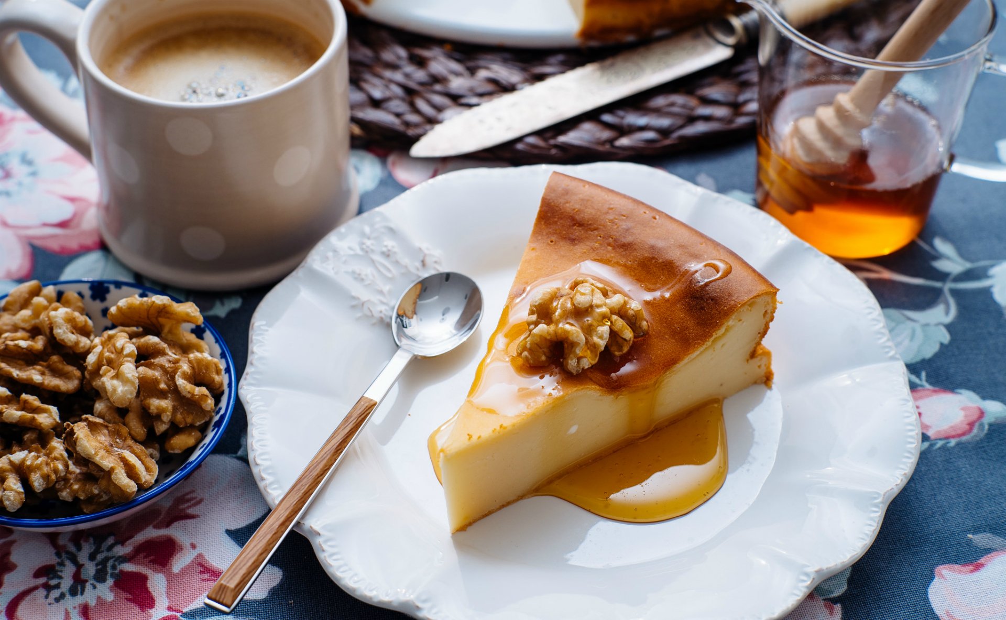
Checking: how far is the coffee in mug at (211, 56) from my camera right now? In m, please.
around 0.447 m
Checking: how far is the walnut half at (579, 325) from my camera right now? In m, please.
around 0.396 m
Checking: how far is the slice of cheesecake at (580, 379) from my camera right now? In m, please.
around 0.401 m
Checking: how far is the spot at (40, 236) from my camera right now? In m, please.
around 0.470 m
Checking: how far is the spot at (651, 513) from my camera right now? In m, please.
around 0.394 m
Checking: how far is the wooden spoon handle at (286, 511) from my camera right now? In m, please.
around 0.372 m
